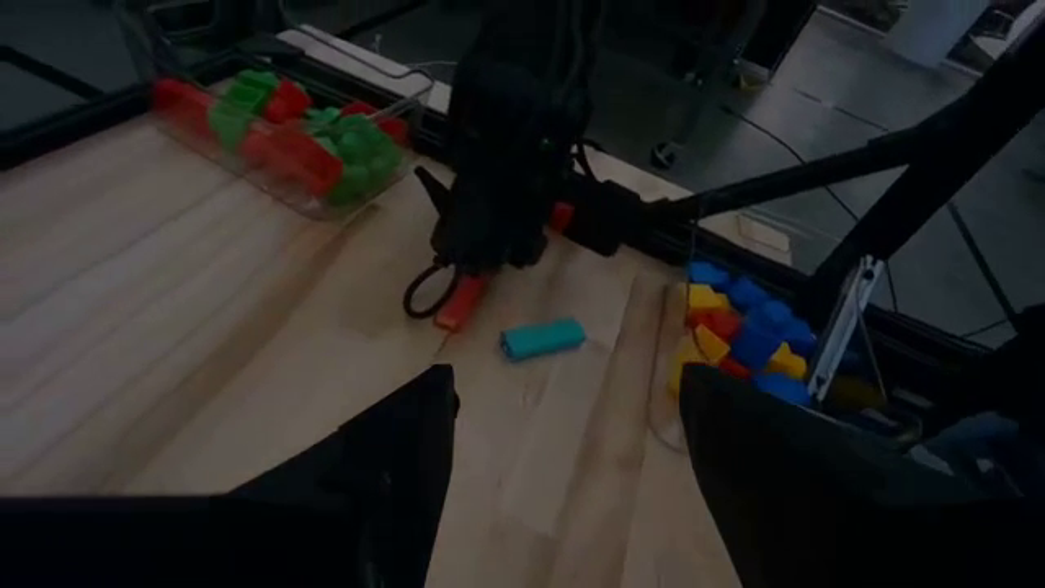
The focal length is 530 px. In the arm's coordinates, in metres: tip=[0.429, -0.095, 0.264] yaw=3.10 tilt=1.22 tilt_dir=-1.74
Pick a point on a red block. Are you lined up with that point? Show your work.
Red block: at (461, 302)
Going straight down, the gripper lands: below the picture
Error right in the picture ~ 0.008 m
Error up in the picture ~ 0.275 m
Picture right, in the arm's axes = (cos(yaw), sin(yaw)) = (cos(3.10), sin(3.10)) = (-0.999, 0.042)
Picture up, in the arm's axes = (-sin(yaw), cos(yaw)) = (-0.042, -0.999)
Move = error right * picture right + error up * picture up = 0.008 * (-0.999, 0.042) + 0.275 * (-0.042, -0.999) = (-0.020, -0.274) m
Target = tip + move = (0.429, -0.095) + (-0.020, -0.274) = (0.409, -0.369) m
Length of the move = sqrt((-0.020)**2 + (-0.274)**2) = 0.275 m
Lined up (within 0.02 m)? 0.275 >= 0.02, so no
